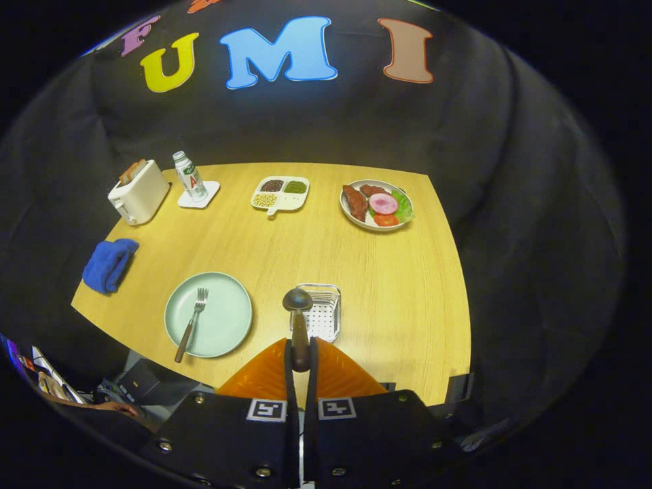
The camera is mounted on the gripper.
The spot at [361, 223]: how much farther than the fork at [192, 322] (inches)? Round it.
6 inches
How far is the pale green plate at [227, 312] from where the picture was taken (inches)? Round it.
15 inches
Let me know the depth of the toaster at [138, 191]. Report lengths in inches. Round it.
20 inches
